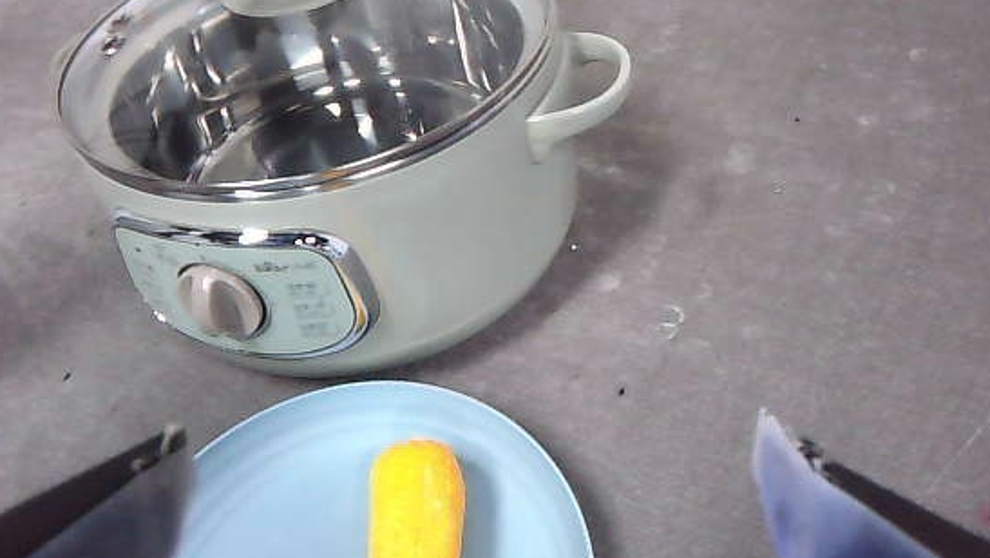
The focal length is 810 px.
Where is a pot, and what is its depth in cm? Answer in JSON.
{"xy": [319, 124], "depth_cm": 50.5}
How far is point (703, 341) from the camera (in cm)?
40.8
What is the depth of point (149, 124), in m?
0.422
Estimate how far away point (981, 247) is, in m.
0.422
